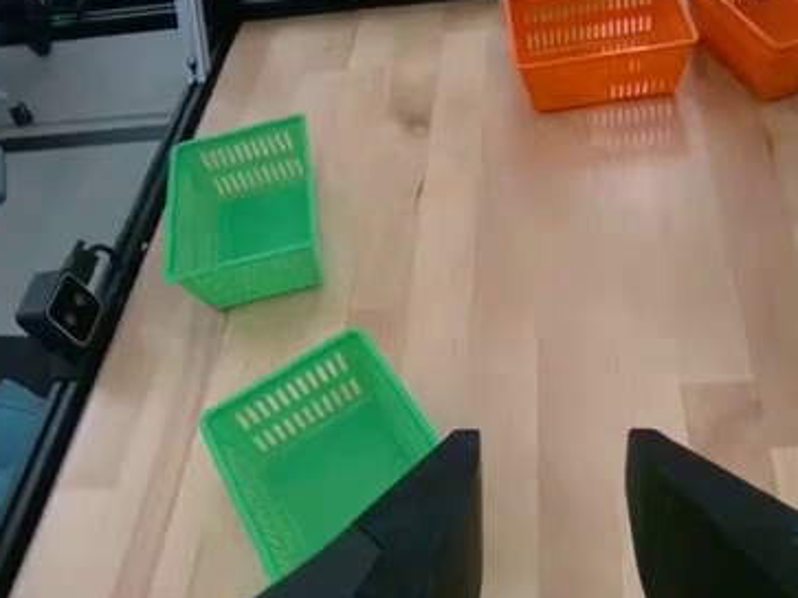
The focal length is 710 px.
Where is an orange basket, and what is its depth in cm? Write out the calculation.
Position in the image: (599, 31)
Endpoints: (513, 54), (694, 28)
Apparent size = sqrt((694 - 513)^2 + (54 - 28)^2) = 183 px
True size: about 16.6 cm
Distance from the camera = focal length * true size / apparent size = 710 * 16.6 / 183 = 64.4 cm
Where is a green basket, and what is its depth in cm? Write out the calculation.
Position in the image: (242, 201)
Endpoints: (167, 227), (314, 203)
Apparent size = sqrt((314 - 167)^2 + (227 - 203)^2) = 149 px
True size: about 12.0 cm
Distance from the camera = focal length * true size / apparent size = 710 * 12.0 / 149 = 57.2 cm
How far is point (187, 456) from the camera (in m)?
0.48
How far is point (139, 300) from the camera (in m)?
0.57
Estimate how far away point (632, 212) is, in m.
0.56
